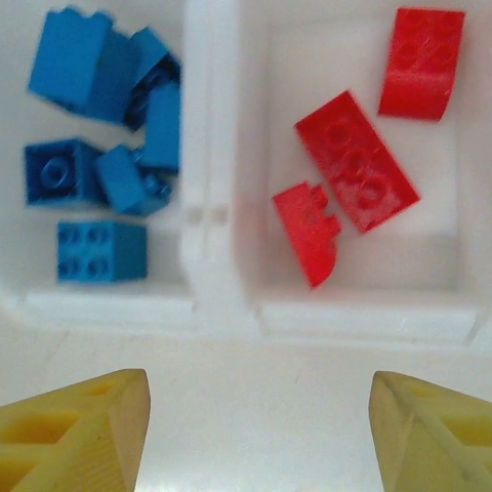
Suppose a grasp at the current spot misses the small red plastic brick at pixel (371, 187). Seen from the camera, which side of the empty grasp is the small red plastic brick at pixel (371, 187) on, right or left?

right

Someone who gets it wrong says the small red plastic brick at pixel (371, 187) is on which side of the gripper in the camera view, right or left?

left

